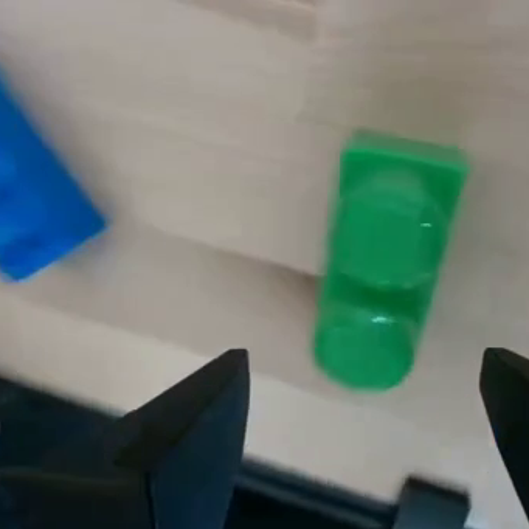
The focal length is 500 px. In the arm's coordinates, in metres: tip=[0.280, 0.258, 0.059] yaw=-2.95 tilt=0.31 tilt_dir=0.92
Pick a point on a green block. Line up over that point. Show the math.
Green block: at (402, 176)
Where the gripper would land: (380, 303)
Error right in the image ≈ 0.001 m
Error up in the image ≈ 0.028 m
Image right, in the arm's axes = (cos(yaw), sin(yaw)) = (cos(-2.95), sin(-2.95)) = (-0.982, -0.190)
Image up, in the arm's axes = (-sin(yaw), cos(yaw)) = (0.190, -0.982)
Move = error right * image right + error up * image up = 0.001 * (-0.982, -0.190) + 0.028 * (0.190, -0.982) = (0.004, -0.028) m
Target = tip + move = (0.280, 0.258) + (0.004, -0.028) = (0.284, 0.230) m
Distance to move = sqrt(0.004^2 + (-0.028)^2) = 0.028 m
Lined up before the move (within 0.02 m)? 0.028 >= 0.02, so no
